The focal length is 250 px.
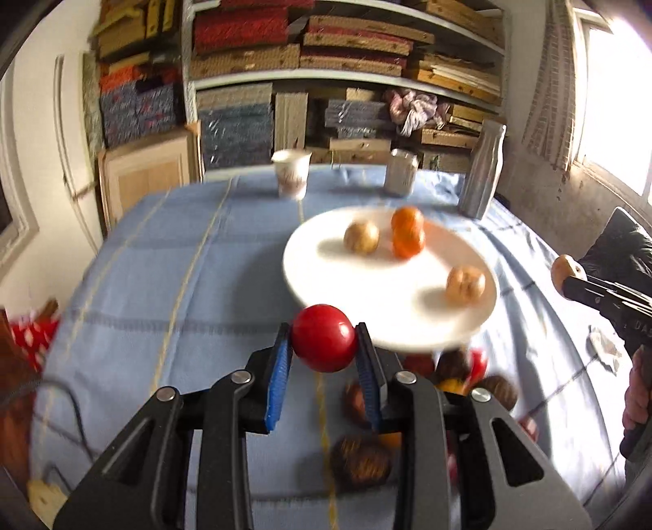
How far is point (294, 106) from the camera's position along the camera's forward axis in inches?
43.20

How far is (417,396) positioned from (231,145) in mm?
1381

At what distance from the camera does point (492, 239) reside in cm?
39.3

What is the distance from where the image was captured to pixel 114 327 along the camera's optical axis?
221 mm

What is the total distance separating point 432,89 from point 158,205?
144.6 cm

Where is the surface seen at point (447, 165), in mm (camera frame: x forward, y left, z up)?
(1281, -750, 618)

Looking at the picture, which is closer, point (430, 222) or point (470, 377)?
point (470, 377)

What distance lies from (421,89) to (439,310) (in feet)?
4.53

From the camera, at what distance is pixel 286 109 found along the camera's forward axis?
109.8 cm

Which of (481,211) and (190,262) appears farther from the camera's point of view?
(481,211)

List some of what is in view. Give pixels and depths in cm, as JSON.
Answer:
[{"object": "white plate", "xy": [326, 261], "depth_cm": 31.5}, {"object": "red apple", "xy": [324, 337], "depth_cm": 10.4}]

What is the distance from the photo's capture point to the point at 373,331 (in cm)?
22.8

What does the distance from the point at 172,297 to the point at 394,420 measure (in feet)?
0.96

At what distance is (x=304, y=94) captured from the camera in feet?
3.50

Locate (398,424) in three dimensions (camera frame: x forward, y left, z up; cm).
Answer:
(6.3, -2.3, -4.7)

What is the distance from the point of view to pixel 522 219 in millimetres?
1263

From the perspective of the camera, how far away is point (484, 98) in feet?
3.40

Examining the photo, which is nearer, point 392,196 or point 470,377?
point 470,377
